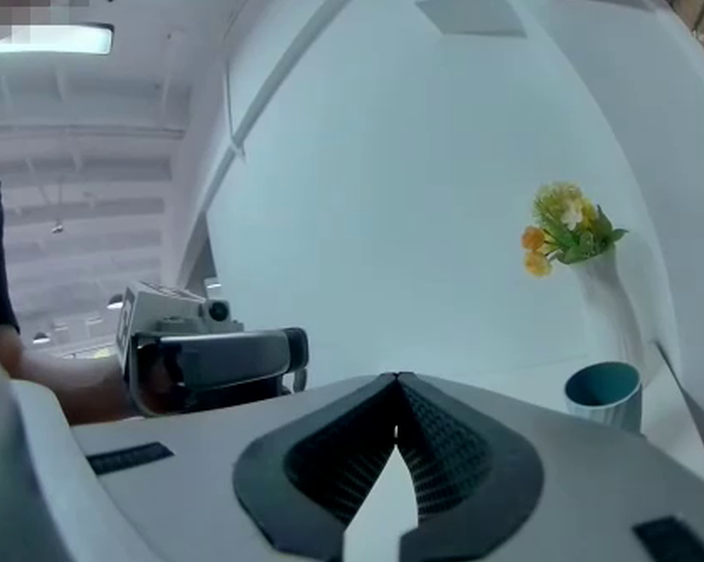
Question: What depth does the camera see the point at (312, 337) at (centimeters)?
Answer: 114.1 cm

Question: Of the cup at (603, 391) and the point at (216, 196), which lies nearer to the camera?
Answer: the cup at (603, 391)

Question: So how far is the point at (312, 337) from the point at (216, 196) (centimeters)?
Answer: 140.7 cm

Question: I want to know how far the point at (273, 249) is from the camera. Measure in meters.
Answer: 1.236 m

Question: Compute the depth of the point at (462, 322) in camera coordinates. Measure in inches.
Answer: 23.7 in

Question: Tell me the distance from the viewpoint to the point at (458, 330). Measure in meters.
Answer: 0.613 m

